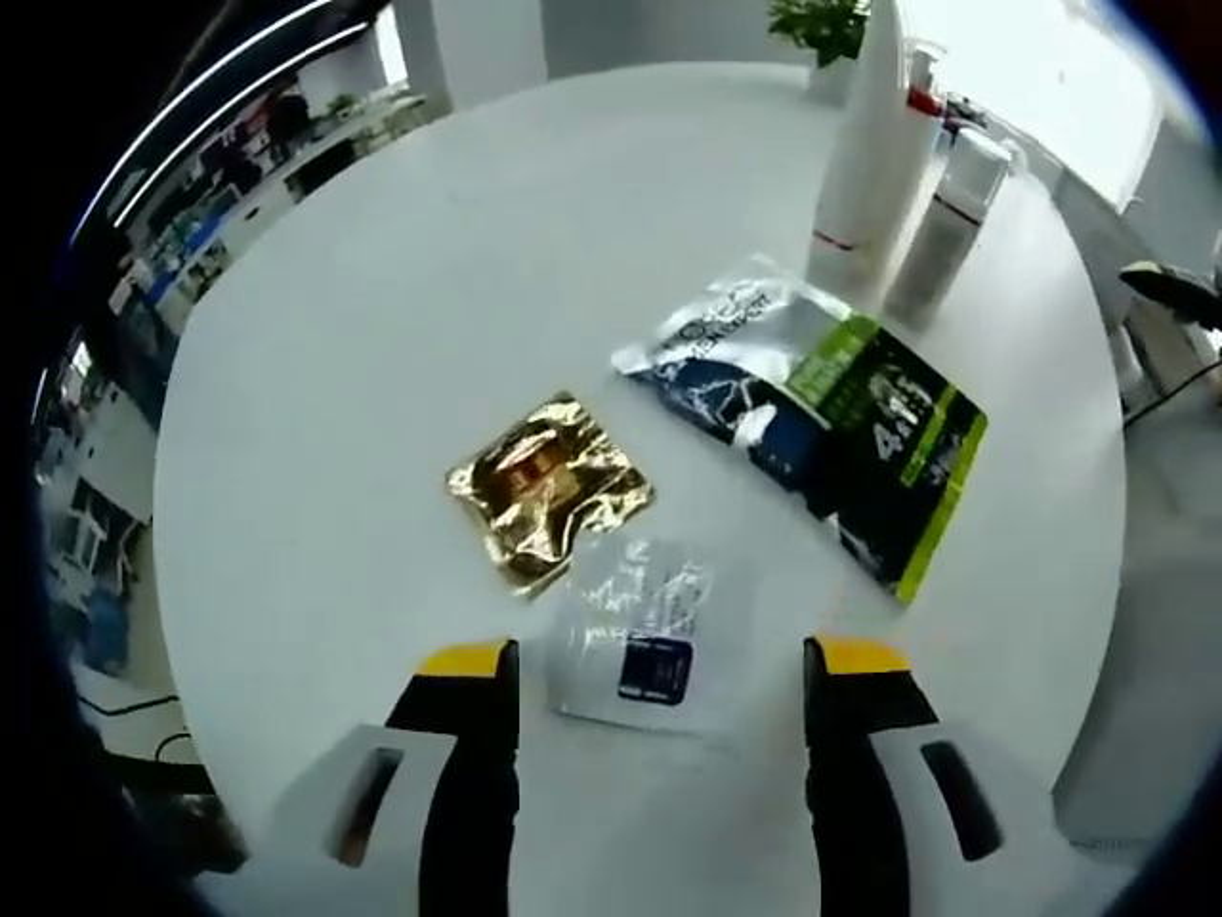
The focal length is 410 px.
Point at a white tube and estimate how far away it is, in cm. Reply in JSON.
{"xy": [863, 157], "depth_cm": 12.0}
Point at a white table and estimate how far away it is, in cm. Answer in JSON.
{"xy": [344, 327], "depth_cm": 20.2}
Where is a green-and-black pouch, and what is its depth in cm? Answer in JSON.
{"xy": [812, 415], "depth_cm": 15.7}
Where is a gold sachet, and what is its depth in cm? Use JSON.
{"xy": [548, 491], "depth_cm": 14.9}
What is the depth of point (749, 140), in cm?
32.1
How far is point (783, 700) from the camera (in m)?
0.115
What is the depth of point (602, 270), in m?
0.205
